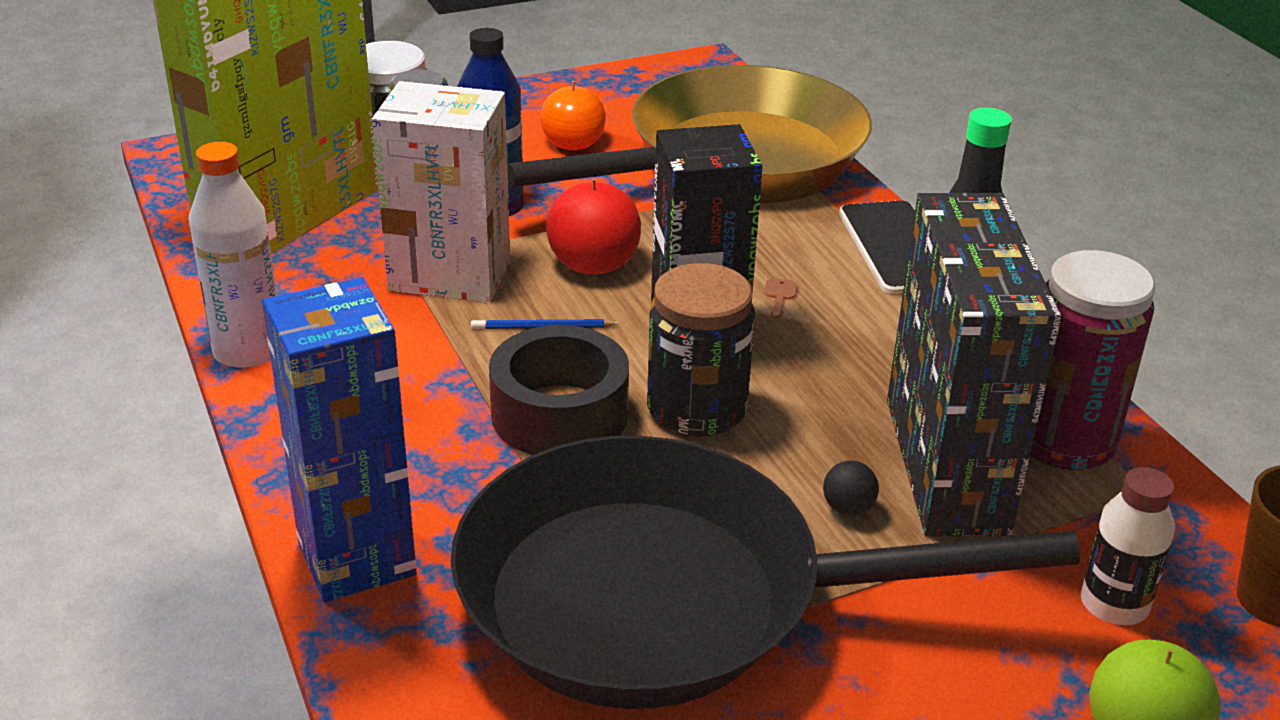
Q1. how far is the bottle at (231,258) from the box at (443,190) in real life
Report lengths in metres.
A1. 0.18 m

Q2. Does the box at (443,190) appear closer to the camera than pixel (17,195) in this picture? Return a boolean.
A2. True

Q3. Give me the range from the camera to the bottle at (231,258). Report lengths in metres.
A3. 1.16 m

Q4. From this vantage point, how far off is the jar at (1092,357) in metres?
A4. 1.07 m

